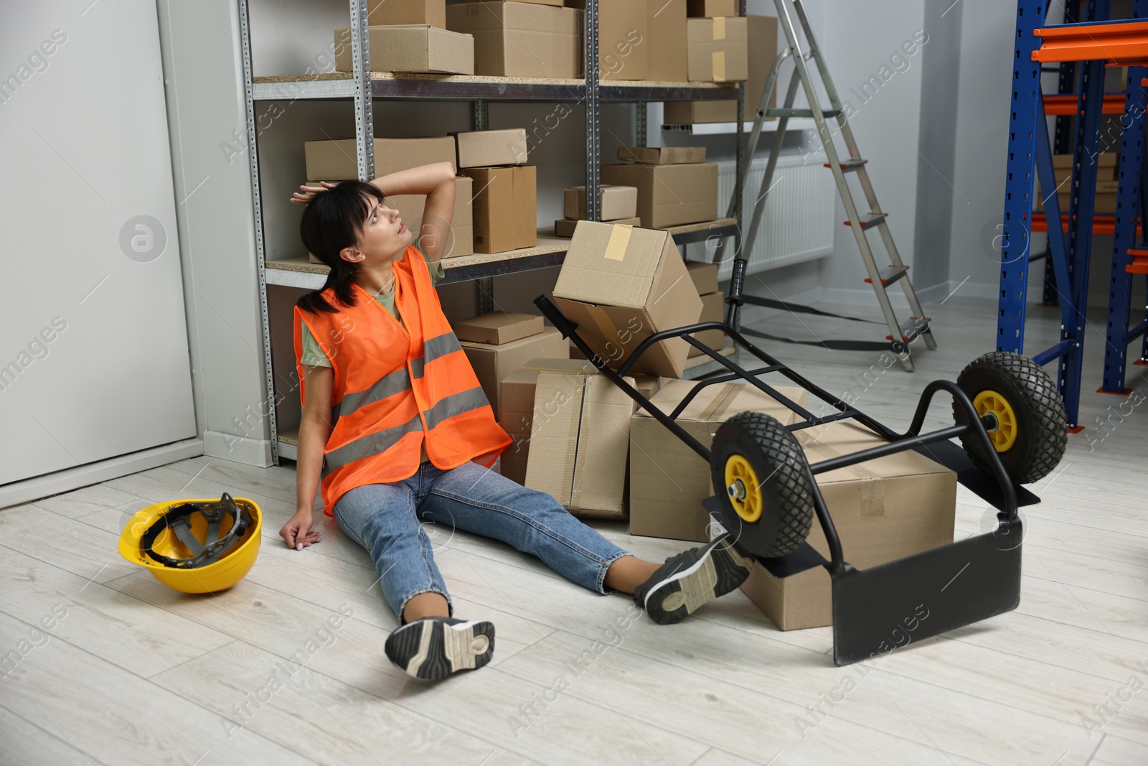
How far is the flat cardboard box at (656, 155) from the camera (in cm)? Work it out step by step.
Edge pixels: (617, 155), (705, 156)
Physical size ≈ 31.9 cm
Size in the image = √((705 - 617)² + (156 - 155)²) = 88 px
Focal length ≈ 980 px
Depth = focal length × physical size / size in the image = 980 × 31.9 / 88 = 355.2 cm
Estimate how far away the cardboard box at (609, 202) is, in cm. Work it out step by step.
Edge pixels: (564, 202), (637, 202)
Physical size ≈ 24.5 cm
Size in the image = 637 - 564 = 73 px
Depth = focal length × physical size / size in the image = 980 × 24.5 / 73 = 328.9 cm
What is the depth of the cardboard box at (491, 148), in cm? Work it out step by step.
Edge pixels: (457, 150), (527, 145)
Physical size ≈ 19.7 cm
Size in the image = √((527 - 457)² + (150 - 145)²) = 70 px
Depth = focal length × physical size / size in the image = 980 × 19.7 / 70 = 275.8 cm
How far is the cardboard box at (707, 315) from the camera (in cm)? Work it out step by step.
Edge pixels: (716, 291), (702, 354)
Physical size ≈ 24.8 cm
Size in the image = √((716 - 702)² + (354 - 291)²) = 65 px
Depth = focal length × physical size / size in the image = 980 × 24.8 / 65 = 373.9 cm
